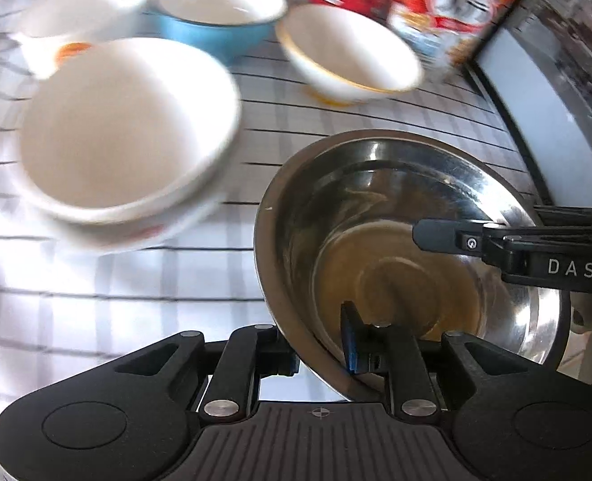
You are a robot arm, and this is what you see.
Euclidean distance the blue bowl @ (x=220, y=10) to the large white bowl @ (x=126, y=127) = 0.185 m.
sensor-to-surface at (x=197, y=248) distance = 0.234 m.
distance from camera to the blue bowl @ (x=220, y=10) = 0.312 m.
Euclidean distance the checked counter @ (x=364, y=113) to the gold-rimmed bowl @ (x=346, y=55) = 0.076 m.
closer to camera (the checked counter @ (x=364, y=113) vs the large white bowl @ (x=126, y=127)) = The large white bowl.
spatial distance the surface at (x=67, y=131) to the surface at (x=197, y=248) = 0.156 m.
